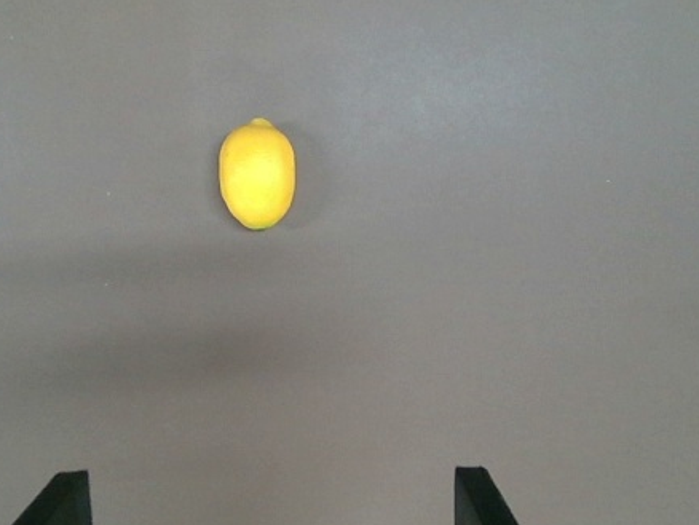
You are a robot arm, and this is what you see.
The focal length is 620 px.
Could you estimate how far the spot at pixel <650, 104> is from the camera, in millimeters? No need to be exact.

545 mm

Give the depth of the spot at pixel <664, 47> relative to the camera. (in millimeters) No need to be exact.

537 mm

Report the depth value at the spot at pixel <205, 260>. (in millimeters) No need to be exact.

553 mm

Distance from the spot at pixel <468, 146> to the spot at pixel <59, 213>, in millimeters? No need to be exact.

369 mm

